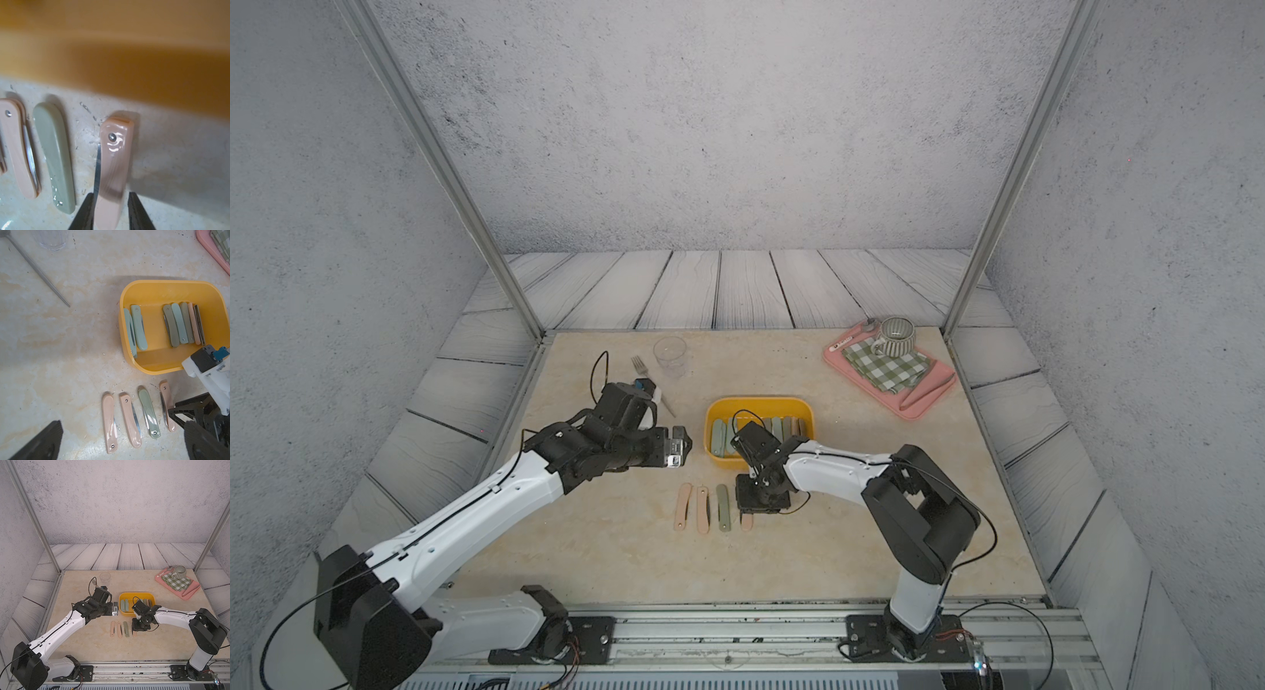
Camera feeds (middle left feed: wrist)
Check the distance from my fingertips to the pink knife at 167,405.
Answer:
22.4 centimeters
